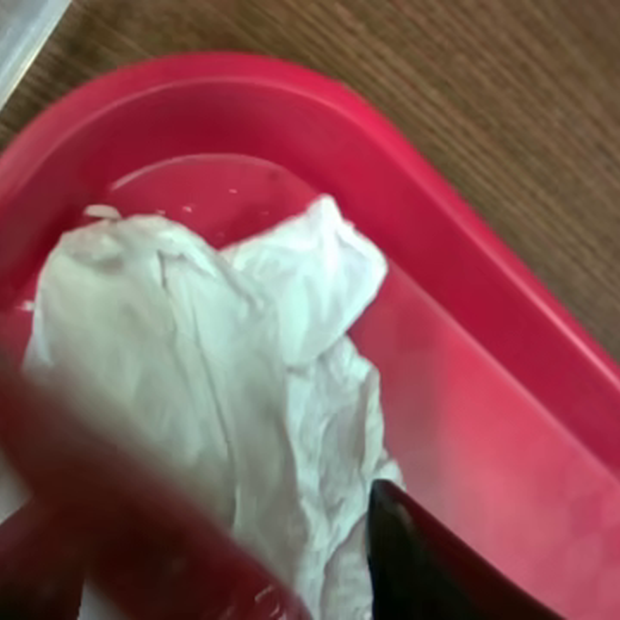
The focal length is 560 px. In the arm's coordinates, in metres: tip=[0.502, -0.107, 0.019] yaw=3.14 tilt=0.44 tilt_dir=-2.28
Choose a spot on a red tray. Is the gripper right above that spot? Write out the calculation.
Red tray: pixel (205, 138)
Going straight down, the gripper lands at: (213, 492)
Error right in the image ≈ 0.002 m
Error up in the image ≈ 0.065 m
Image right, in the arm's axes = (cos(yaw), sin(yaw)) = (cos(3.14), sin(3.14)) = (-1.000, 0.002)
Image up, in the arm's axes = (-sin(yaw), cos(yaw)) = (-0.002, -1.000)
Move = error right × image right + error up × image up = 0.002 × (-1.000, 0.002) + 0.065 × (-0.002, -1.000) = (-0.002, -0.065) m
Goal = tip + move = (0.502, -0.107) + (-0.002, -0.065) = (0.500, -0.172) m
Distance to move = √((-0.002)² + (-0.065)²) = 0.065 m
Lined up (within 0.02 m)? 0.065 ≥ 0.02, so no
